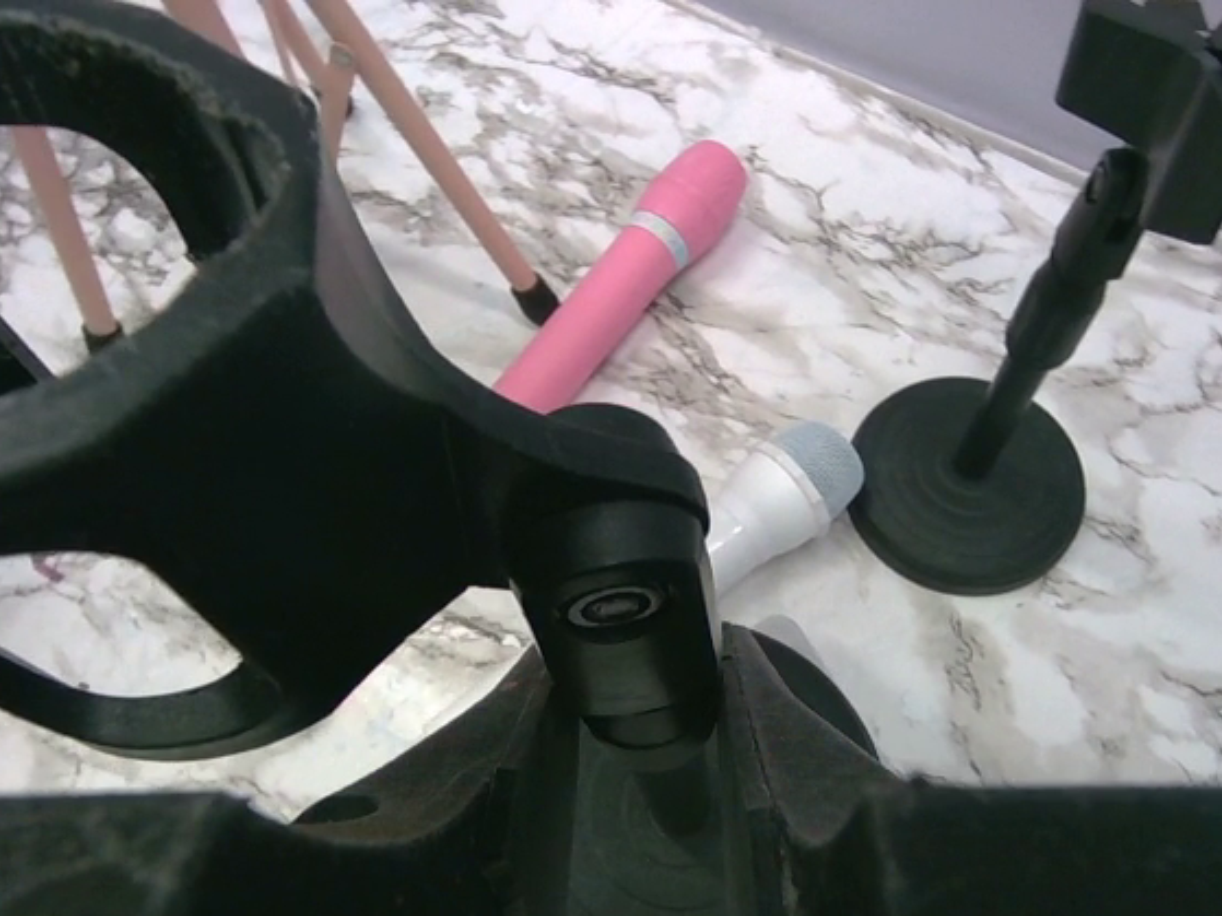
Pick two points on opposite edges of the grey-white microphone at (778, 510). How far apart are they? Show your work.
True span ≈ 4.2 cm
Edge pixels: (748, 458), (798, 543)
Span in the image = √((798 − 748)² + (543 − 458)²) = 99 px
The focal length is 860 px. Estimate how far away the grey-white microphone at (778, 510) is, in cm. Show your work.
Distance = focal length × true span / span in the image = 860 × 4.2 / 99 = 36.5 cm
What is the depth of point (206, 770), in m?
0.361
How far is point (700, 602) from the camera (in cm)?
10.5
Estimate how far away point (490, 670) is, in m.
0.375
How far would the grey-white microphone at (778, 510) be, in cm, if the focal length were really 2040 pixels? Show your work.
Distance = focal length × true span / span in the image = 2040 × 4.2 / 99 = 86.5 cm
